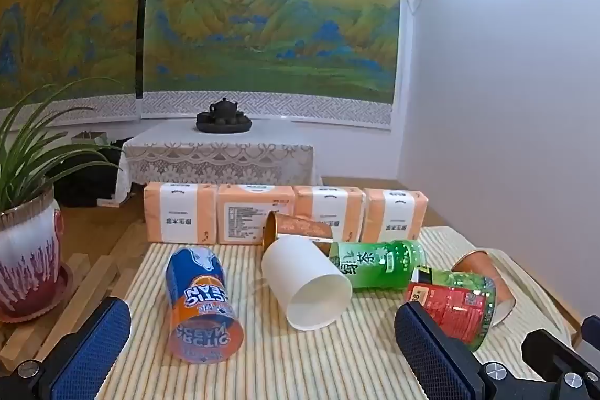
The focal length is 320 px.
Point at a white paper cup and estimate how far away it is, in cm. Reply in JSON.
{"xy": [312, 293], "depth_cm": 32.4}
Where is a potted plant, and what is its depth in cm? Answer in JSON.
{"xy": [0, 215], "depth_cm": 24.8}
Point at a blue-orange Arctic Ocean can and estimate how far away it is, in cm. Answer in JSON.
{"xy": [207, 333], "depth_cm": 26.3}
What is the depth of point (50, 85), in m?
1.593
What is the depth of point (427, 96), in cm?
154.6
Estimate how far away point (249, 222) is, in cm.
48.3
